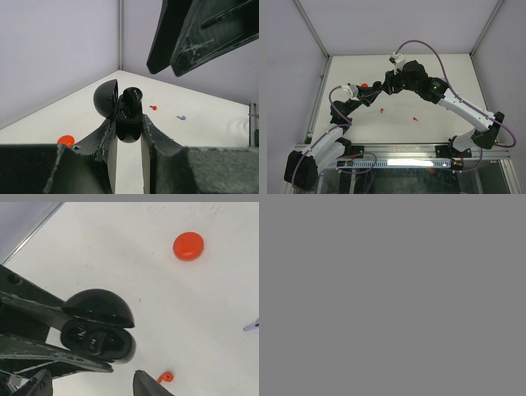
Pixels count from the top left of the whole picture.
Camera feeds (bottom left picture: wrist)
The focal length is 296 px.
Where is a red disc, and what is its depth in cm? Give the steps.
Position in the image: (187, 246)
Edges: (172, 246), (204, 246)
Apparent size = 204 - 172 = 32 px
Actual size ≈ 4.9 cm
Depth = focal length × actual size / apparent size = 296 × 4.9 / 32 = 45.3 cm
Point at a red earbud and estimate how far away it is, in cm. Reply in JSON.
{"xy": [164, 377], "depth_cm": 45.1}
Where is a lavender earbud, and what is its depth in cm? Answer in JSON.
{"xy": [255, 325], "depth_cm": 42.4}
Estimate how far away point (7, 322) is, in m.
0.223
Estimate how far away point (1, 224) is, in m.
0.676
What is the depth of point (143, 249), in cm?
53.0
